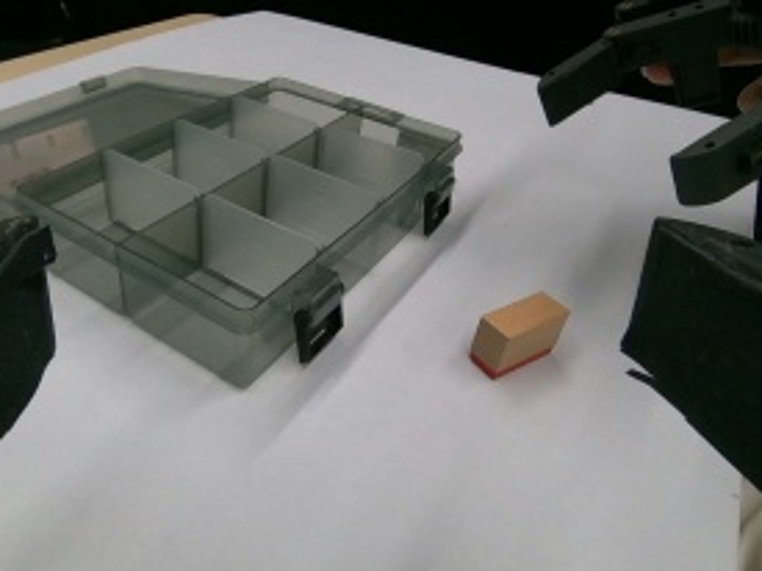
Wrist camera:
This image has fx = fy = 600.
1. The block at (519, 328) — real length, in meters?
0.044 m
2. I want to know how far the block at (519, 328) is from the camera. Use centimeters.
23.2 cm
